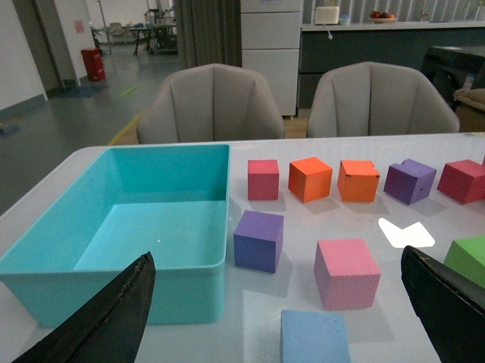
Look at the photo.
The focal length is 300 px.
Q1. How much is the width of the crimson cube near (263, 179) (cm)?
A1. Best guess: 5.6 centimeters.

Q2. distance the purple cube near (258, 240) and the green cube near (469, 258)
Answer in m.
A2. Estimated: 0.256 meters.

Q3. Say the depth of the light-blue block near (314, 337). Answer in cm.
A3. The camera is 27.5 centimeters from the light-blue block near (314, 337).

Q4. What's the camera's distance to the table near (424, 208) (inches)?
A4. Estimated at 21.7 inches.

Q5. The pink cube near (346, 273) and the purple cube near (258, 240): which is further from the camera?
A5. Probably the purple cube.

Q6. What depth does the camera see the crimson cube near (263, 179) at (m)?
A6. 0.560 meters from the camera.

